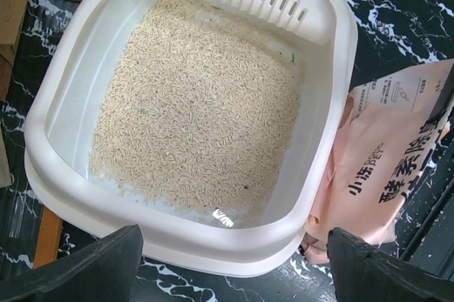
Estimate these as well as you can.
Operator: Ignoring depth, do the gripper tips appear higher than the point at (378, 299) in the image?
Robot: yes
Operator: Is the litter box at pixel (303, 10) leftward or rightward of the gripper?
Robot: right
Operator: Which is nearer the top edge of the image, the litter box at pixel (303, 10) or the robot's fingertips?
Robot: the litter box at pixel (303, 10)
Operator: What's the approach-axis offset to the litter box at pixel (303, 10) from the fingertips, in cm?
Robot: 32.3 centimeters
